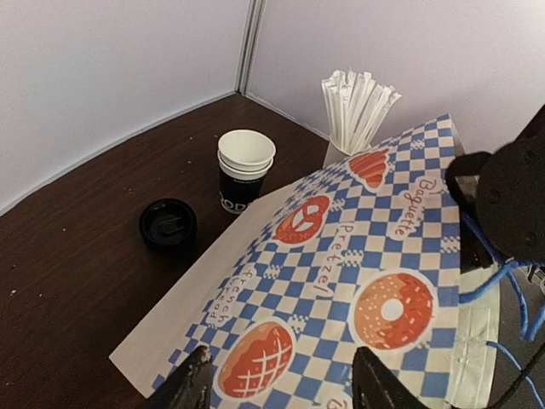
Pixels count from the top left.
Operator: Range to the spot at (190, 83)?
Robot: Approx. 0.673 m
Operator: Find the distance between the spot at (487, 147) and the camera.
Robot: Approx. 0.540 m
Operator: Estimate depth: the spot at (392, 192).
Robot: Approx. 0.189 m
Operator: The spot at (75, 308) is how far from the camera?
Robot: Approx. 0.318 m
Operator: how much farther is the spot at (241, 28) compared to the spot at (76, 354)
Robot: Approx. 0.411 m
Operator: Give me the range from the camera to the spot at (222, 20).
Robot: Approx. 0.616 m
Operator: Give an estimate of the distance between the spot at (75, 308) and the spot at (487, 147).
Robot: Approx. 0.856 m
